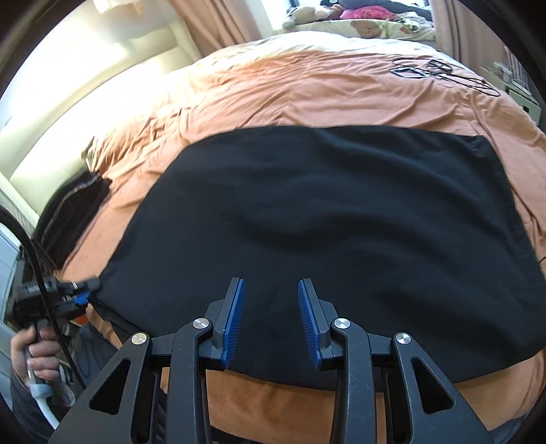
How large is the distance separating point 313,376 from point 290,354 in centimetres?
2.3

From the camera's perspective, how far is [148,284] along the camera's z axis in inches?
7.72

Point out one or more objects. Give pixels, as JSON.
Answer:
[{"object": "orange bed cover", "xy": [307, 85]}]

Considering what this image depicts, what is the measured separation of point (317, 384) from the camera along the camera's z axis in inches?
4.51

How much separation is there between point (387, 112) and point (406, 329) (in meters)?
0.302

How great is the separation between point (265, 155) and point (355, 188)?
120 millimetres

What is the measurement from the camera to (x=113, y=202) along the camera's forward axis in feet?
1.609

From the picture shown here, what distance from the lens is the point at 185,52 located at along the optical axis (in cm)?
105.5

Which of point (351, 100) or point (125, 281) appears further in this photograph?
point (351, 100)

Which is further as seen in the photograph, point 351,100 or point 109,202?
point 109,202

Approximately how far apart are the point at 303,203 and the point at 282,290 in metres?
0.078

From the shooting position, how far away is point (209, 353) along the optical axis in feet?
0.202

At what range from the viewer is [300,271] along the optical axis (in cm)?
16.2

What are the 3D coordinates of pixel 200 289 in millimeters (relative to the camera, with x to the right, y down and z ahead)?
(-63, 53, 180)

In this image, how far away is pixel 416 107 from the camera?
248 mm

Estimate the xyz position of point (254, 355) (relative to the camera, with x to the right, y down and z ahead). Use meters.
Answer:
(-0.012, 0.089, 0.136)

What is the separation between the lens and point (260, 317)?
14.9 cm

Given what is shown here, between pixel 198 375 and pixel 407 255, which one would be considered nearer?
pixel 198 375
